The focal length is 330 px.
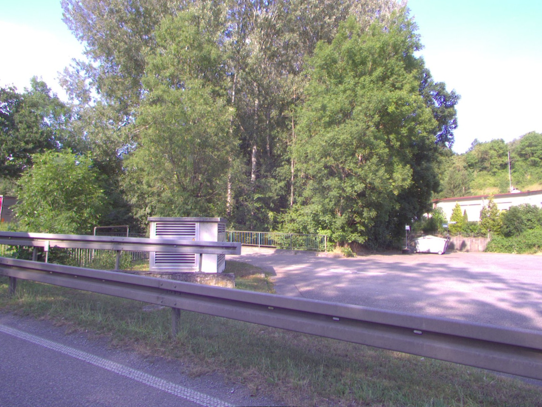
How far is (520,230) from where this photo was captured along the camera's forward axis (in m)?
37.8

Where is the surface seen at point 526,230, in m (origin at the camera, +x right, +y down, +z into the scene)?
(29.48, 3.02, 38.82)

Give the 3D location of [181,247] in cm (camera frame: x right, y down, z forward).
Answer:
(-220, 105, 814)

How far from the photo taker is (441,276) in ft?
44.1

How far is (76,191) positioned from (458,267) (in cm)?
1882

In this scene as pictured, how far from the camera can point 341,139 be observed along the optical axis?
1894 cm

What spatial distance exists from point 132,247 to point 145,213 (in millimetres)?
20572

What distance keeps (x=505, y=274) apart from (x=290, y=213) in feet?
60.5

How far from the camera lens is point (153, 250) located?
7.98 metres

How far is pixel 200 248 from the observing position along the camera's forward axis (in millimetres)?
8309

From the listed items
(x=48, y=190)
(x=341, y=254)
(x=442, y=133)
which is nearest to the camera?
(x=48, y=190)

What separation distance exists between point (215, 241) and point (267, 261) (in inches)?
294

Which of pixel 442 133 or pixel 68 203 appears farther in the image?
pixel 442 133

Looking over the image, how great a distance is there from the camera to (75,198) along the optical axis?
14.8 metres

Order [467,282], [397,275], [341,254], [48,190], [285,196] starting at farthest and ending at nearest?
[285,196], [341,254], [48,190], [397,275], [467,282]

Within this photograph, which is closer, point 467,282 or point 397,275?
point 467,282

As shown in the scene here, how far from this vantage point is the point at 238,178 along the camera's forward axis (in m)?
12.4

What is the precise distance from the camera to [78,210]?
15087 millimetres

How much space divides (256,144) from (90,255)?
65.5ft

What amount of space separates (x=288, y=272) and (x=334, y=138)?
8.11m

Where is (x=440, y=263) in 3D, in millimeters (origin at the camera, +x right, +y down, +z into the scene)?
(9413, 3177, 18564)

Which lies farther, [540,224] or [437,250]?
[540,224]

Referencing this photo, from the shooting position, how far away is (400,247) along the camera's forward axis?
30.3 m
